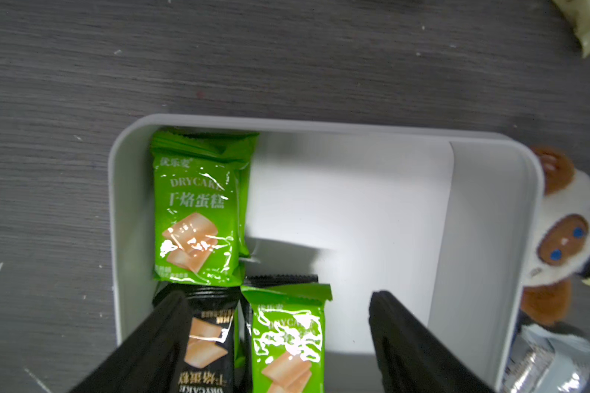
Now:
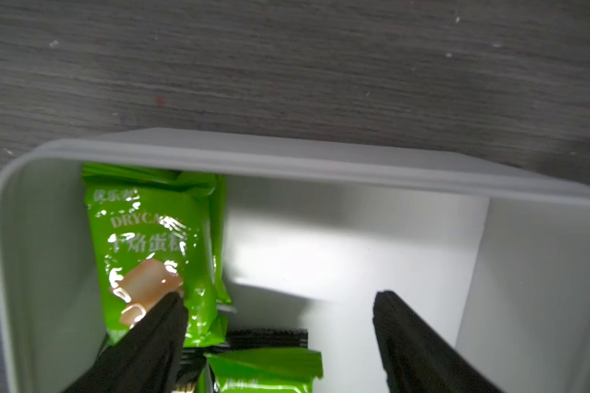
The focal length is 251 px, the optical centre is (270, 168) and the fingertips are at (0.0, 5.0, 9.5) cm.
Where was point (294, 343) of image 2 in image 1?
[307, 281]
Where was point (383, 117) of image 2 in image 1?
[371, 102]
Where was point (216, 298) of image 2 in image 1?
[239, 252]
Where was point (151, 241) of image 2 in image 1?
[198, 199]
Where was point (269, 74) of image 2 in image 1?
[284, 72]
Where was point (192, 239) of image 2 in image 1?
[228, 199]
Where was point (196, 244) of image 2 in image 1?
[230, 204]
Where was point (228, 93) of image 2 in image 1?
[252, 87]
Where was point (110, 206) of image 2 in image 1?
[171, 170]
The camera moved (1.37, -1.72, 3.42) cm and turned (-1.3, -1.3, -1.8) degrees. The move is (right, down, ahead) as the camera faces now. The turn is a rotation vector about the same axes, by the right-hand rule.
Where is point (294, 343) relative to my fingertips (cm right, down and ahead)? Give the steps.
Same point in image 1: (307, 281)
Lens distortion: small
With the camera's turn undone = (307, 281) rotated by (1.3, 1.3, 1.8) degrees = (309, 276)
Shift in y = 276 - 343 = -67 px
Pixels from centre = 276 - 168 = 108 px
Depth = (focal length * move down - pixels from centre * move ahead) / shift = (251 * (-1.72) - 108 * 3.42) / (-67) = (-431.72 - 369.36) / (-67) = -801.08 / (-67) = 12.0 cm
Right of the camera ~ 1.1 cm
Down from the camera ~ 7.9 cm
Offset = (right, down, depth) - fingertips = (1.1, 7.9, 12.0) - (0.0, 5.0, 9.5) = (1.1, 2.9, 2.5) cm
Would closing now pinch that exact spot? no
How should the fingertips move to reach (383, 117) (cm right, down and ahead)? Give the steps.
Same point in image 1: (371, 102)
Lens distortion: small
With the camera's turn undone = (371, 102) rotated by (1.3, 1.3, 1.8) degrees = (380, 99)
Shift in y = 99 - 117 = -18 px
Pixels from centre = 99 - 168 = -69 px
Depth = (focal length * move down - pixels from centre * move ahead) / shift = (251 * (-1.72) - (-69) * 3.42) / (-18) = (-431.72 - (-235.98)) / (-18) = -195.74 / (-18) = 10.9 cm
Right of the camera = (x - centre x) * depth / focal length = (383 - 270) * 10.9 / 251 = 4.9 cm
Down from the camera = (y - centre y) * depth / focal length = (117 - 168) * 10.9 / 251 = -2.2 cm
Offset = (right, down, depth) - fingertips = (4.9, -2.2, 10.9) - (0.0, 5.0, 9.5) = (4.9, -7.2, 1.4) cm
Would closing now pinch that exact spot? no
